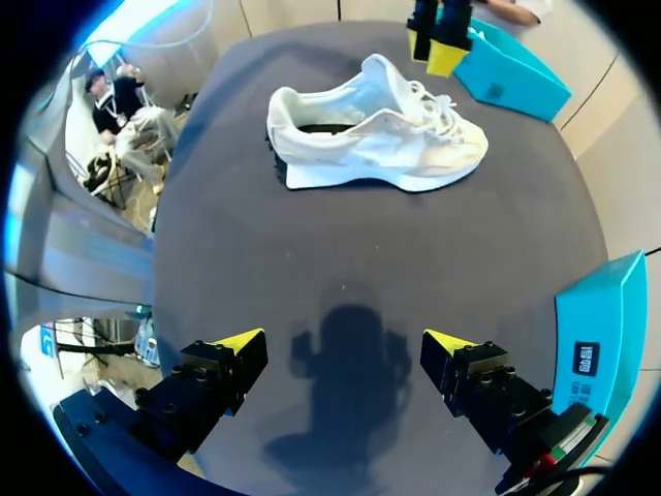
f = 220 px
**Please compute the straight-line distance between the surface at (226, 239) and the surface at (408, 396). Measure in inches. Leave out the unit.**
11.9

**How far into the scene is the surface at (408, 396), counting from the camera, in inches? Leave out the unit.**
8.2

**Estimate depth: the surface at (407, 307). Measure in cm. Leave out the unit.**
23.3

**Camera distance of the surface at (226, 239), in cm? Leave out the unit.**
25.9

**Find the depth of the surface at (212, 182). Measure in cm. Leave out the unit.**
28.1

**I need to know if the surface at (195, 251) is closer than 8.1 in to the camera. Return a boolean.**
False

